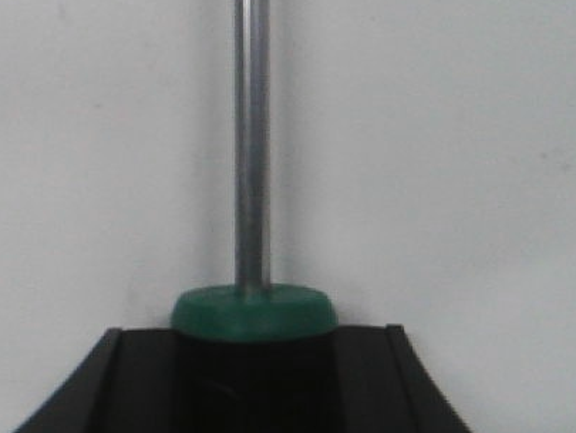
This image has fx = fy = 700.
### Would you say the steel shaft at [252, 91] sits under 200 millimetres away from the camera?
yes

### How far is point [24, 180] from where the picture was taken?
125 millimetres

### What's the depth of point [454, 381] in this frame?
130 millimetres

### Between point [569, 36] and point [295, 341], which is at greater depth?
point [569, 36]

